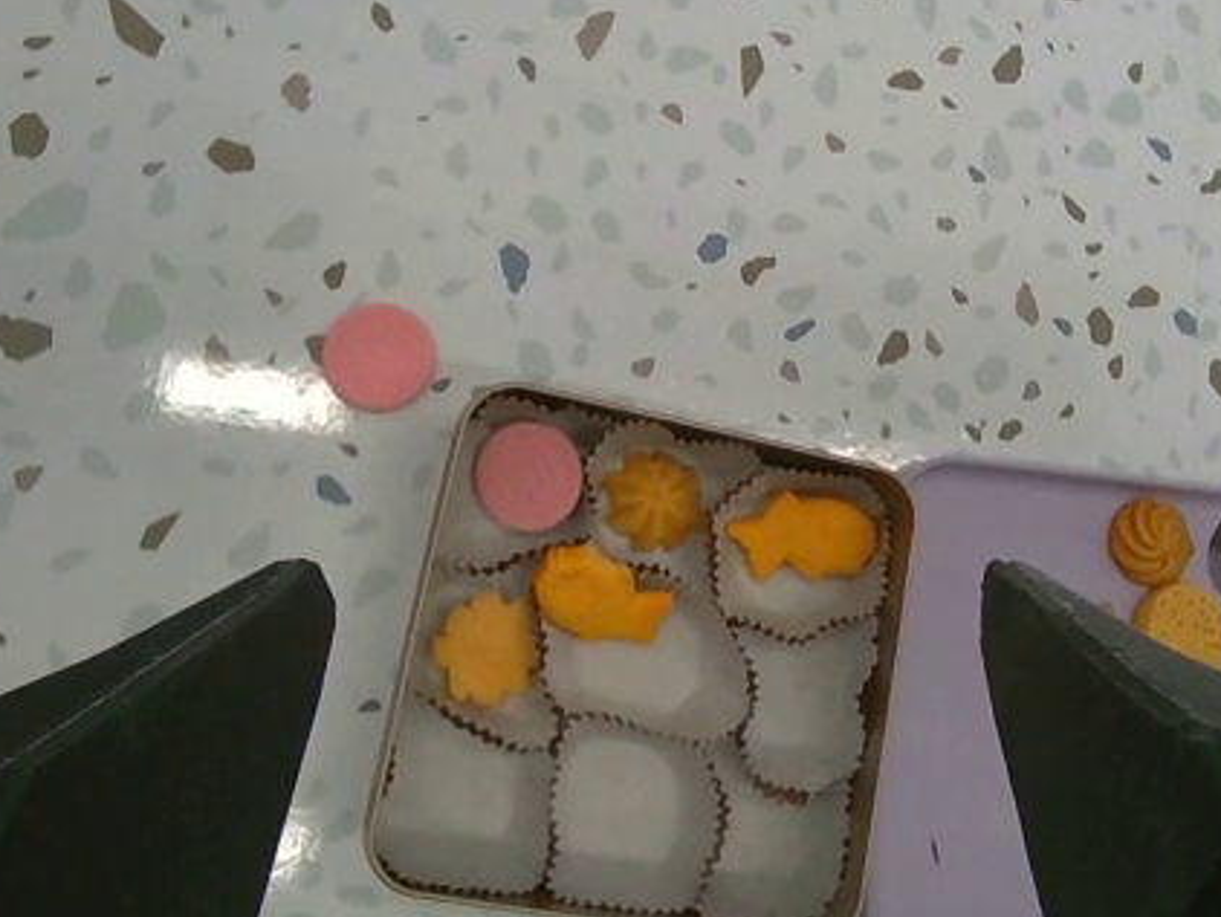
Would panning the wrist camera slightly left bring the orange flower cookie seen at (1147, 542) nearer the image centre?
no
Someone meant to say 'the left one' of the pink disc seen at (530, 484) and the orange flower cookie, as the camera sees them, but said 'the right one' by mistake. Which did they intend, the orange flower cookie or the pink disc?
the pink disc
